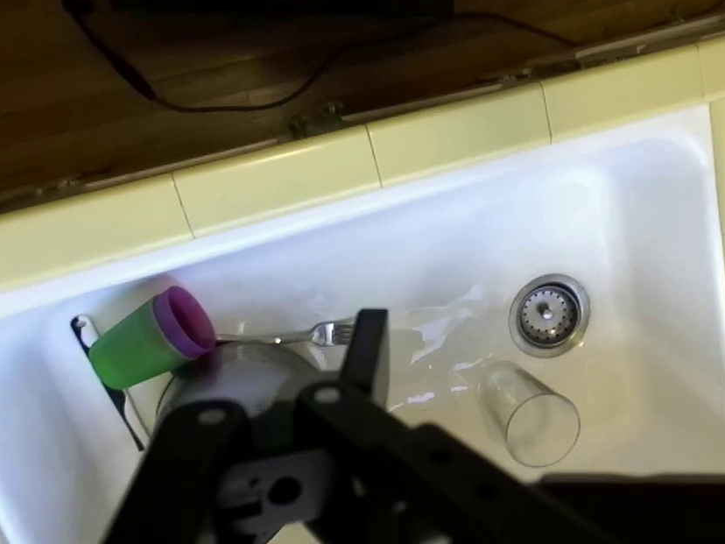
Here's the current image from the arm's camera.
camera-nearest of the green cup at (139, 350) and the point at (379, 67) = The green cup at (139, 350).
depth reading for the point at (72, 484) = 70 cm.
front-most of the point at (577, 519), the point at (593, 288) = The point at (577, 519).
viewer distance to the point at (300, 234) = 72 cm.
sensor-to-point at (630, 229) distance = 75 cm.
